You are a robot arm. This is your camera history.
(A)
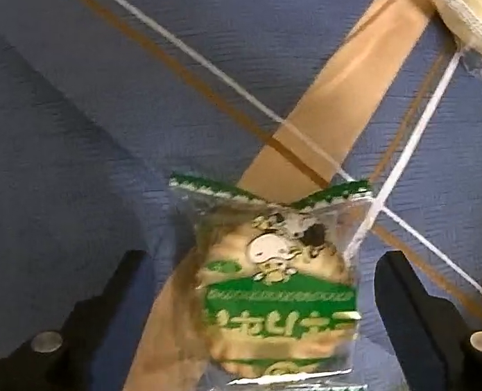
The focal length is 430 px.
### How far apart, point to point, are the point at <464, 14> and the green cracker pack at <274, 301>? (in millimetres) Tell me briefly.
Roughly 125 mm.

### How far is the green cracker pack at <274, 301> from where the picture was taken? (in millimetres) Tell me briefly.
About 121 mm from the camera.

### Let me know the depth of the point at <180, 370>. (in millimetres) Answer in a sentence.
Its depth is about 131 mm.

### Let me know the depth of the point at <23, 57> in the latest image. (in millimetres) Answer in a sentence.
It's 137 mm away.

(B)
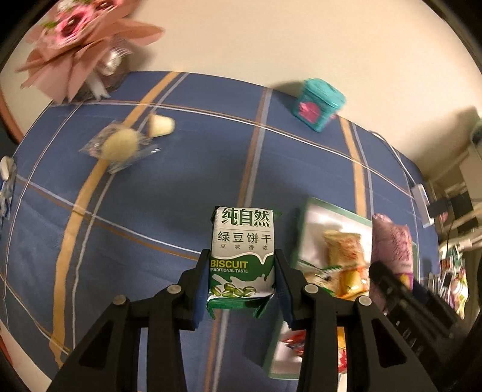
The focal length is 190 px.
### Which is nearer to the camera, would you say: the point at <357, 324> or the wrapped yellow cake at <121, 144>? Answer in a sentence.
The nearer one is the point at <357, 324>.

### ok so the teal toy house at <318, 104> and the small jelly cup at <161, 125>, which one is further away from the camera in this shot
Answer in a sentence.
That's the teal toy house.

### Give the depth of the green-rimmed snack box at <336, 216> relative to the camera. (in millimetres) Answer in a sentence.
It's 246 mm away.

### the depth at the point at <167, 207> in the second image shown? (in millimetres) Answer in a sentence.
It's roughly 219 mm from the lens.

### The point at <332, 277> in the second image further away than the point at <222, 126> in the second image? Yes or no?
No

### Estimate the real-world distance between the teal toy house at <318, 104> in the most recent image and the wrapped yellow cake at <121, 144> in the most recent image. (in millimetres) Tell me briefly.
Looks like 327 mm.

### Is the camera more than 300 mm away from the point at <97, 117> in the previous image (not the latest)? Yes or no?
No

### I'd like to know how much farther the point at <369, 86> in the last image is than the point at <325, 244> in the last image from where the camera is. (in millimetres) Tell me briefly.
By about 50 mm.

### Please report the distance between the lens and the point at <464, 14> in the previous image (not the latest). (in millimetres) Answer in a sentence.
That's 136 mm.

